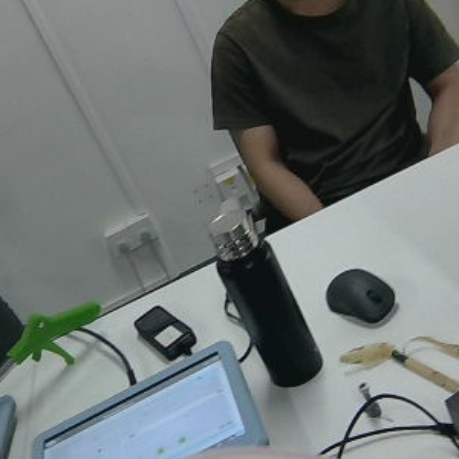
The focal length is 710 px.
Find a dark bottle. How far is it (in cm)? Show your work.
Position in the image: (251, 274)
Endpoints: (237, 309), (288, 286)
Span in pixels = sqrt((288 - 237)^2 + (309 - 286)^2) = 56 px
Actual span ≈ 6.6 cm
Depth = focal length * actual span / span in pixels = 710 * 6.6 / 56 = 83.7 cm
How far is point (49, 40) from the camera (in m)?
2.204
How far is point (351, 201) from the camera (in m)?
1.176
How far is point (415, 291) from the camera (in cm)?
91.2
